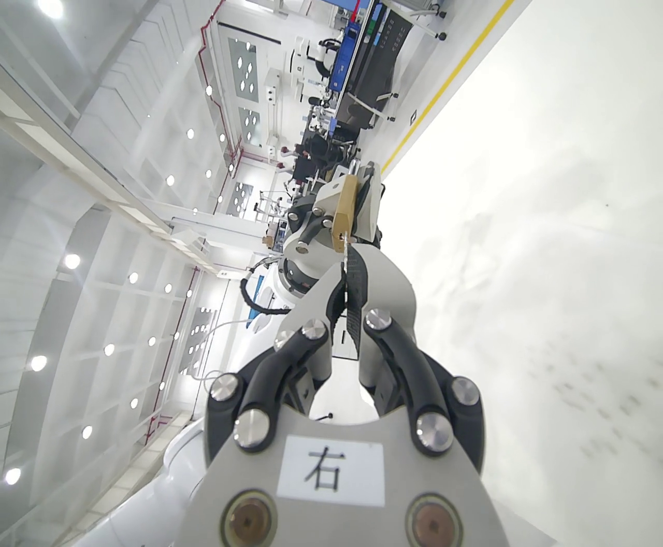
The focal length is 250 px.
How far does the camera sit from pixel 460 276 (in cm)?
34.9

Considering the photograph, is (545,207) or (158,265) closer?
(545,207)

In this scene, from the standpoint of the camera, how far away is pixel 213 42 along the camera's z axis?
467.0 cm

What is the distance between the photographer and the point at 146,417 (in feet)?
16.964

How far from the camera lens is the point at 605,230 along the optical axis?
0.626 ft

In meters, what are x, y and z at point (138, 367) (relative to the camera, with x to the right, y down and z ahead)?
(-4.126, 2.318, 4.808)

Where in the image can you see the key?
[345,252]

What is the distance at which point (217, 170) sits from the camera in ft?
20.662

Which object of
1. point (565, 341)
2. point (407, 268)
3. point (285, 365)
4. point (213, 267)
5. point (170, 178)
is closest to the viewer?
point (285, 365)

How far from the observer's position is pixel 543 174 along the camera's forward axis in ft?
0.837

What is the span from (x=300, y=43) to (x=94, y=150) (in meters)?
3.090

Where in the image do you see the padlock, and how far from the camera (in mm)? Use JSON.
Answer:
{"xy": [344, 209], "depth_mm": 160}

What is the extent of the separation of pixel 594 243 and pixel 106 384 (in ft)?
20.163

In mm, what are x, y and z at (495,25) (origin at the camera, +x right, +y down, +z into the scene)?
(1016, -1479, 1489)

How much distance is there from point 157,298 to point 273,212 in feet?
11.010

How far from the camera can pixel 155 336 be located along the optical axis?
5247 millimetres

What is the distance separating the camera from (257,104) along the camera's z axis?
19.948ft

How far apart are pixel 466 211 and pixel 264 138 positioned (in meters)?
7.264

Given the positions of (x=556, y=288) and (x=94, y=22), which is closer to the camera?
(x=556, y=288)
